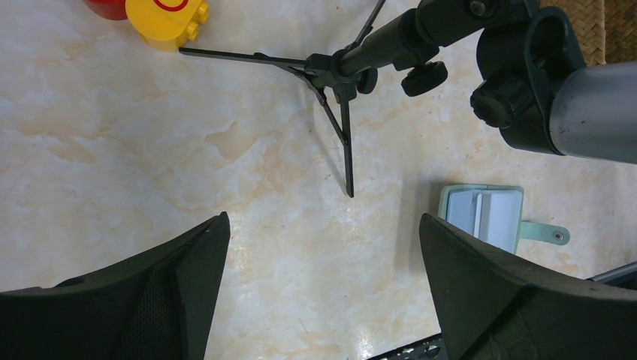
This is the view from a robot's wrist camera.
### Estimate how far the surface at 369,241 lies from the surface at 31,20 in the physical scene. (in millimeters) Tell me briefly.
The surface at 369,241 lies at a distance from the surface at 31,20 of about 316 millimeters.

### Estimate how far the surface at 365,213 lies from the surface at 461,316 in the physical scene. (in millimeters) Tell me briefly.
The surface at 365,213 lies at a distance from the surface at 461,316 of about 217 millimeters.

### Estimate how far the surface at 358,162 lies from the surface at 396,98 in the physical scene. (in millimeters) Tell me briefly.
The surface at 358,162 lies at a distance from the surface at 396,98 of about 74 millimeters.

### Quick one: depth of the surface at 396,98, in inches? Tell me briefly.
The camera sees the surface at 396,98 at a depth of 12.5 inches.

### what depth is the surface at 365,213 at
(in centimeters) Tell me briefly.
Measured from the camera, the surface at 365,213 is 32.0 centimeters away.

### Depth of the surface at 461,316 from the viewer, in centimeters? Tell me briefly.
The surface at 461,316 is at a depth of 10.3 centimeters.

